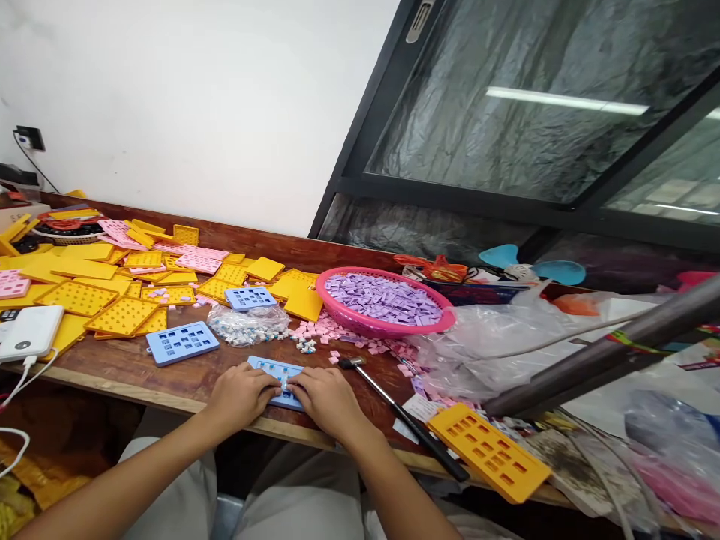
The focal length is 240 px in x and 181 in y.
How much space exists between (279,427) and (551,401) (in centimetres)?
47.3

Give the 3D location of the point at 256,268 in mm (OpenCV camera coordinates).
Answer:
(-345, -9, 778)

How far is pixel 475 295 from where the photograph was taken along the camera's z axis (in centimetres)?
95.2

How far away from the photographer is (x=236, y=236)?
80.4 cm

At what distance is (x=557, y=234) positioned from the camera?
3.804 ft

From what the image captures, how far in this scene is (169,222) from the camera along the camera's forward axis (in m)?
0.719

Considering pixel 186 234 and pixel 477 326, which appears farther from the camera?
pixel 186 234

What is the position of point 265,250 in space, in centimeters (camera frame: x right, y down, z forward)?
(-34.7, -10.5, 86.8)

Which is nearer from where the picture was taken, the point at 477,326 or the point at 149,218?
the point at 477,326

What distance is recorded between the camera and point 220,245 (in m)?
0.818

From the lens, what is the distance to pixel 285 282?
2.519ft

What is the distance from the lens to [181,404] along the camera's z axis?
0.306m

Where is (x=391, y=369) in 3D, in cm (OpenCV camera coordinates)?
(6.1, 30.2, 61.9)

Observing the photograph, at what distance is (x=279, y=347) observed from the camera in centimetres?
52.2

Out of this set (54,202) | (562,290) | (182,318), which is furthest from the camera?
(562,290)

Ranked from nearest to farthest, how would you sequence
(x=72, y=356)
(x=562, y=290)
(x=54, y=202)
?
(x=72, y=356) → (x=54, y=202) → (x=562, y=290)

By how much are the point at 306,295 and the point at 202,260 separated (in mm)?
396

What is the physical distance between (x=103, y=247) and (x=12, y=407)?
1.979 feet

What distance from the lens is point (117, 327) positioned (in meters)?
0.351

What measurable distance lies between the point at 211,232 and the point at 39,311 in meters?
0.603

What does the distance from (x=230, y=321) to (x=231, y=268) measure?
340 millimetres

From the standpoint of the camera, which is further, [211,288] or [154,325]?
[211,288]

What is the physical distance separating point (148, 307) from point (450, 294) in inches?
34.64
